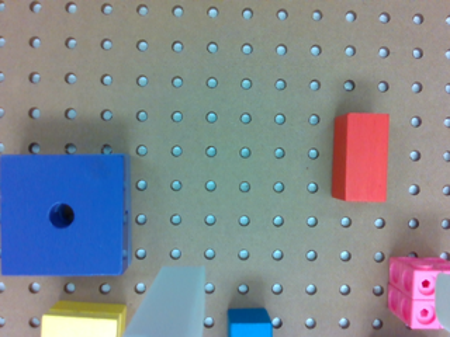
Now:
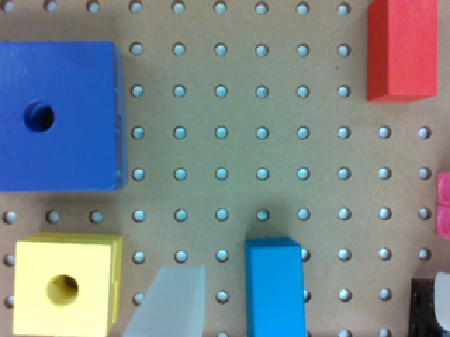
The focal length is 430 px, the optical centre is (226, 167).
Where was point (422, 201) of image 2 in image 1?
[376, 280]
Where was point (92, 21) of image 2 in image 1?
[105, 128]
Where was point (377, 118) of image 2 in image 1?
[340, 210]
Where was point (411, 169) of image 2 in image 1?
[367, 253]
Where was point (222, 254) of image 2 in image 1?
[209, 321]
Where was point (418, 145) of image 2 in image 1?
[374, 233]
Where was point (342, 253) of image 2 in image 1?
[308, 321]
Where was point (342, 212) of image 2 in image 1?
[309, 288]
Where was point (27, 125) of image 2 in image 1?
[52, 222]
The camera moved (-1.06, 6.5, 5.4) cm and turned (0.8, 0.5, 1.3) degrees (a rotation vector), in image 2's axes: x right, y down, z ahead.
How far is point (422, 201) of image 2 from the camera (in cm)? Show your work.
Match in image 1: (376, 280)
Lens distortion: small
With the camera's turn undone = (376, 280) rotated by (-0.8, -0.5, -1.3) degrees = (375, 283)
Disparity in y = 283 - 201 = 82 px
Pixels from centre = 283 - 167 = 116 px
Depth = (focal length * move down - pixels from centre * move ahead) / disparity = (430 * 6.5 - 116 * 5.4) / 82 = (2795 - 626.4) / 82 = 2168.6 / 82 = 26.4 cm
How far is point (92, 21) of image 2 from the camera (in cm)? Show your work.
Match in image 1: (105, 128)
Lens distortion: small
With the camera's turn undone = (105, 128) rotated by (-0.8, -0.5, -1.3) degrees = (100, 137)
Disparity in y = 137 - 21 = 116 px
Pixels from centre = 137 - 167 = -30 px
Depth = (focal length * move down - pixels from centre * move ahead) / disparity = (430 * 6.5 - (-30) * 5.4) / 116 = (2795 - (-162)) / 116 = 2957 / 116 = 25.5 cm
